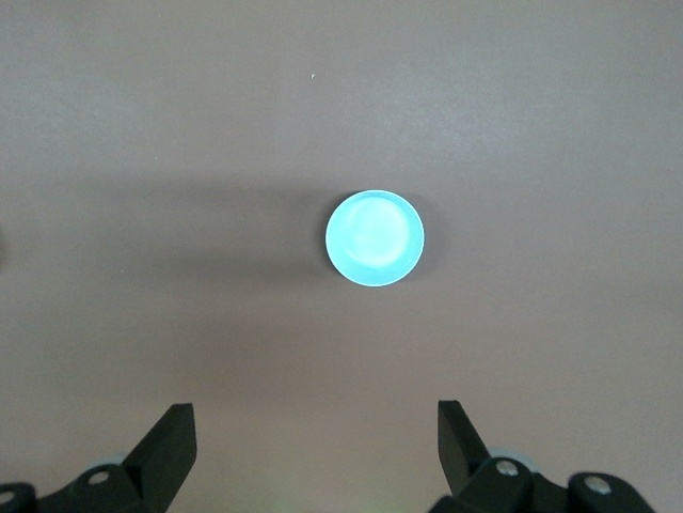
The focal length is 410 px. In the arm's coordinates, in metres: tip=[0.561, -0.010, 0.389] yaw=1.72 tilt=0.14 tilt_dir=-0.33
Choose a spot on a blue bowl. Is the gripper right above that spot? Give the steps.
Blue bowl: at (376, 232)
Spot straight below the gripper: (352, 232)
Error right in the image ≈ 0.031 m
Error up in the image ≈ 0.000 m
Image right, in the arm's axes = (cos(yaw), sin(yaw)) = (cos(1.72), sin(1.72)) = (-0.149, 0.989)
Image up, in the arm's axes = (-sin(yaw), cos(yaw)) = (-0.989, -0.149)
Move = error right * image right + error up * image up = 0.031 * (-0.149, 0.989) + 0.000 * (-0.989, -0.149) = (-0.005, 0.031) m
Target = tip + move = (0.561, -0.010) + (-0.005, 0.031) = (0.556, 0.021) m
Distance to move = sqrt((-0.005)^2 + 0.031^2) = 0.031 m
Lined up (within 0.02 m)? 0.031 >= 0.02, so no
